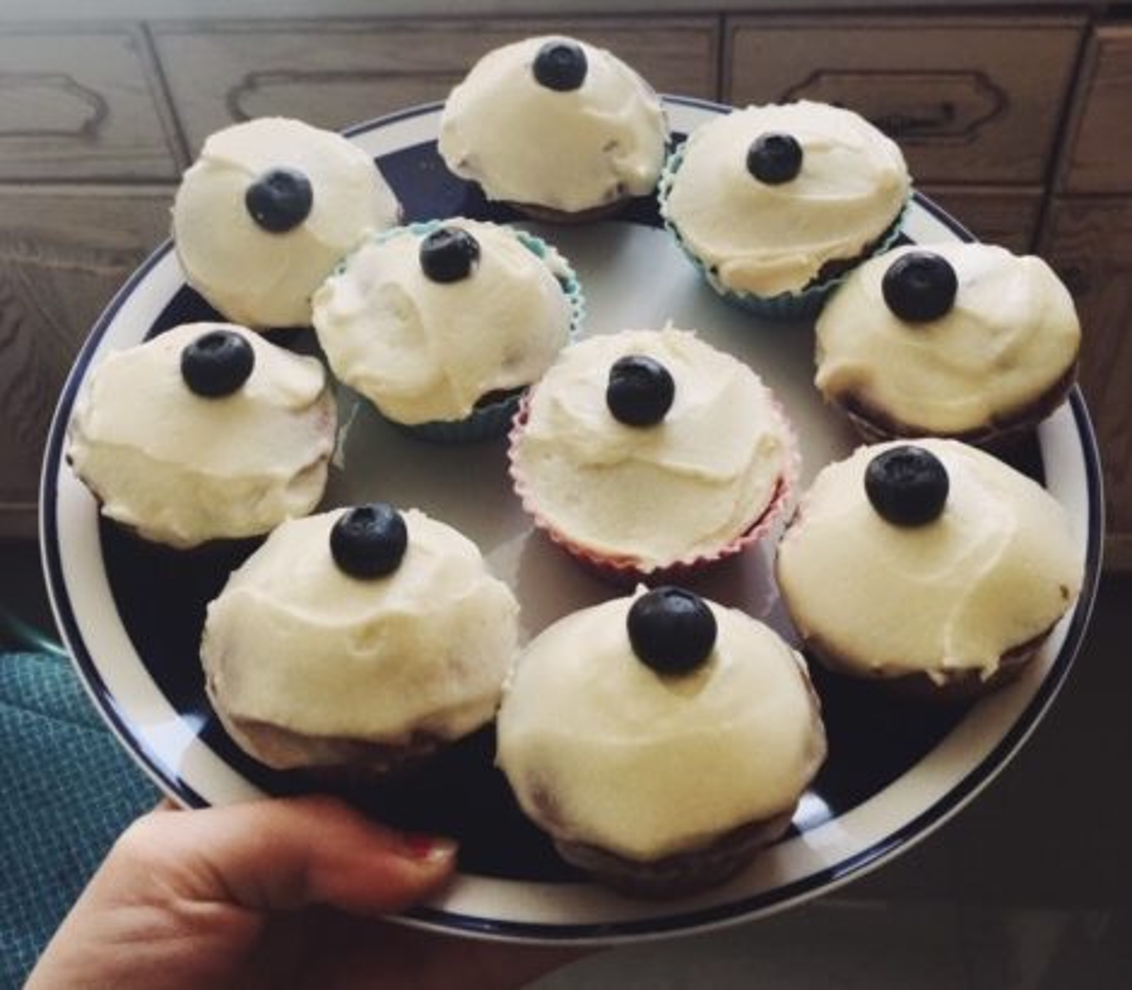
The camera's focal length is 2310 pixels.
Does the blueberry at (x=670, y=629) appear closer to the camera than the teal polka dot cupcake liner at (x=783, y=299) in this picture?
yes
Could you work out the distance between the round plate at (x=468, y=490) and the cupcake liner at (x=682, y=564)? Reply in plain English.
The actual distance between the round plate at (x=468, y=490) and the cupcake liner at (x=682, y=564) is close to 0.070 metres.
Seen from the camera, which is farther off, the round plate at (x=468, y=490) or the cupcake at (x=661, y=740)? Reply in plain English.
Of the round plate at (x=468, y=490) and the cupcake at (x=661, y=740), the one farther from the camera is the round plate.
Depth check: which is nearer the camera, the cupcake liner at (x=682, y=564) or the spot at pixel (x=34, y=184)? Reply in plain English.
In this photo, of the cupcake liner at (x=682, y=564) and the spot at pixel (x=34, y=184), the one closer to the camera is the cupcake liner at (x=682, y=564).
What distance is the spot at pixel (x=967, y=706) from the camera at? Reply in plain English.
The depth of the spot at pixel (x=967, y=706) is 0.535 metres.
